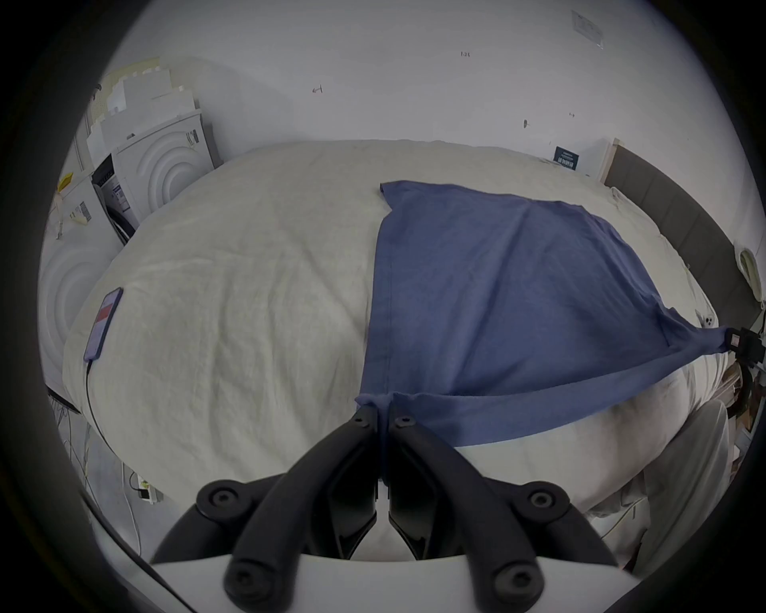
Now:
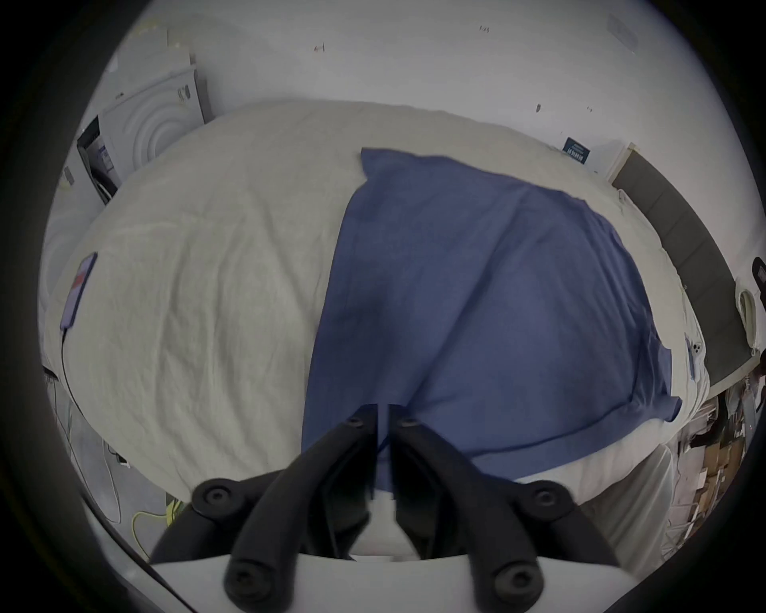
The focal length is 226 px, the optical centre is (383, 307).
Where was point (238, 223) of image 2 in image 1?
[278, 258]
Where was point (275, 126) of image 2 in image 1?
[289, 167]
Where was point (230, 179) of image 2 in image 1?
[259, 218]
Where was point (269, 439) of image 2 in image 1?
hidden
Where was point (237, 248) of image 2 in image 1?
[282, 281]
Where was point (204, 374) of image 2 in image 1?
[264, 396]
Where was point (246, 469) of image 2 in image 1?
hidden
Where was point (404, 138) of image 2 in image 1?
[412, 171]
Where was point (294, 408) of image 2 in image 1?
hidden
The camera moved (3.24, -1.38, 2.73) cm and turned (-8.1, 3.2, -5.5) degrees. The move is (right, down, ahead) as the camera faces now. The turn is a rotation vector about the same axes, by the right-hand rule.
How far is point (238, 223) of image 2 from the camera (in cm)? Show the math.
In image 1: (278, 258)
Lens distortion: too large to triangulate
Depth by eye ≈ 23.0 cm
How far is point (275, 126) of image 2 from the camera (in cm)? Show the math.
In image 1: (289, 167)
Lens distortion: too large to triangulate
Depth by eye ≈ 41.6 cm
